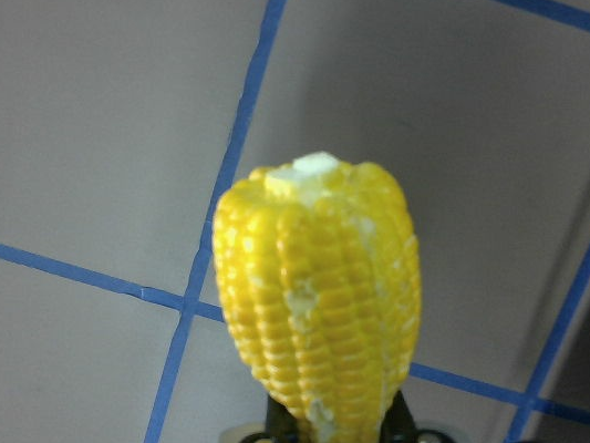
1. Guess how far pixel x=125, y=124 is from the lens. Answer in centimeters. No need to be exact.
32 cm or so.
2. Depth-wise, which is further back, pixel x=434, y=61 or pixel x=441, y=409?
That would be pixel x=441, y=409.
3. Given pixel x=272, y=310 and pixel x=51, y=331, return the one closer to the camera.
Going with pixel x=272, y=310.
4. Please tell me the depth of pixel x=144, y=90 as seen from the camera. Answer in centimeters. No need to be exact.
The camera is 31 cm from pixel x=144, y=90.
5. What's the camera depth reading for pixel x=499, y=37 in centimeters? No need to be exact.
Estimated at 30 cm.
